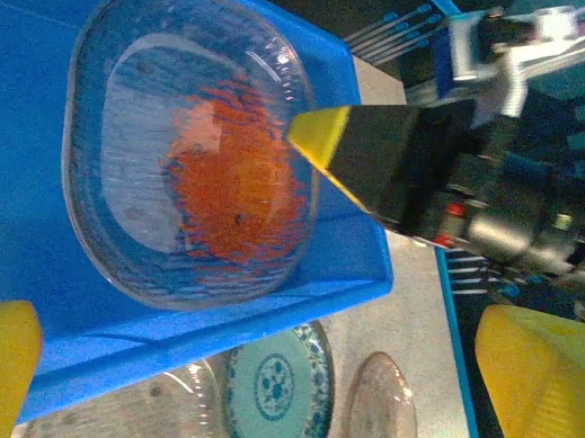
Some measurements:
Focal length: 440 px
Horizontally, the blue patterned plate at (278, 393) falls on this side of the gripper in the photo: right
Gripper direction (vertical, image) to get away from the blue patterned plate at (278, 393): up.
